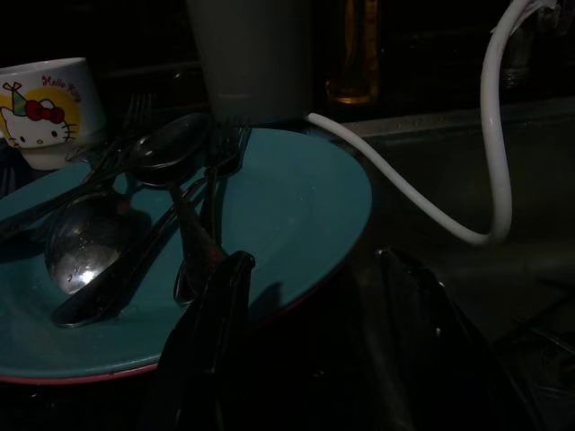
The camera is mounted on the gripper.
the blue plate at (296, 202) or point (173, 65) in front = blue plate at (296, 202)
spatial distance the blue plate at (296, 202) to point (115, 143) (cm) = 17
camera-to-point (186, 160) distance (cm) = 26
